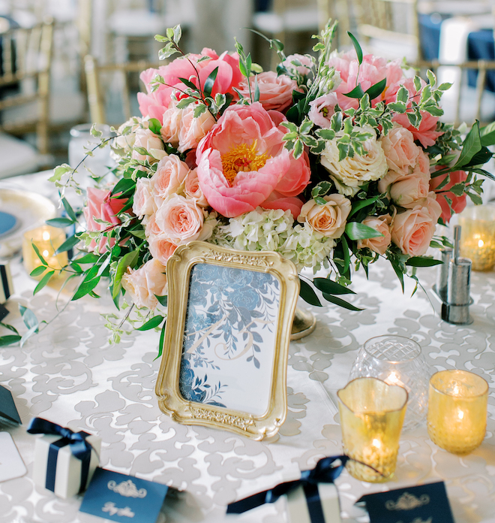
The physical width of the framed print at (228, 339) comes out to 12.7cm.
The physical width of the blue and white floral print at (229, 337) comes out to 9.3cm.
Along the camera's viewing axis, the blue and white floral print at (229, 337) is 91.1cm out.
